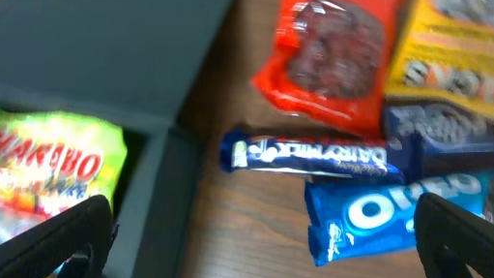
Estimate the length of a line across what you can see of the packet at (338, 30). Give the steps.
True span ≈ 9.1 cm
Edges: (279, 18), (391, 42)
Apparent span = √((391 - 279)² + (42 - 18)²) = 115 px
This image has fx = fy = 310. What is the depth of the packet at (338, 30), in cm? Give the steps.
Depth = focal length × true span / apparent span = 310 × 9.1 / 115 = 24.5 cm
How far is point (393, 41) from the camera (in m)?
0.259
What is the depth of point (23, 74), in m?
0.214
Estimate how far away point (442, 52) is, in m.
0.236
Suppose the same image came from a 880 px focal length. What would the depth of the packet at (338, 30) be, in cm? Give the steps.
Depth = focal length × true span / apparent span = 880 × 9.1 / 115 = 69.6 cm
